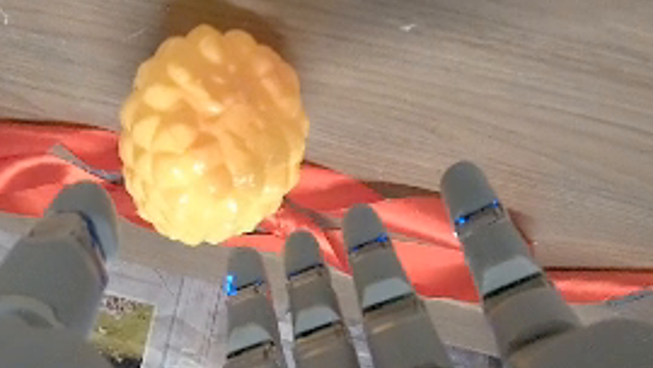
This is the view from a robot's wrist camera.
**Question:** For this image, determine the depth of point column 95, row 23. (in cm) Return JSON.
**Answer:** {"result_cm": 26.5}

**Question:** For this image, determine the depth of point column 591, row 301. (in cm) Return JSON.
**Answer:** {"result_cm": 42.3}

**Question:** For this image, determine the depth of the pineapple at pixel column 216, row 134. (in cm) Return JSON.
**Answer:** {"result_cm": 21.9}

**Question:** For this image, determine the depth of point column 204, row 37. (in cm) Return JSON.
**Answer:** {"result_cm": 23.3}

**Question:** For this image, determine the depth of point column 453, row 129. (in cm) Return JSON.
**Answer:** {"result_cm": 30.0}

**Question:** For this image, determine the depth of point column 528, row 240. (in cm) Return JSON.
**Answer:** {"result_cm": 39.4}

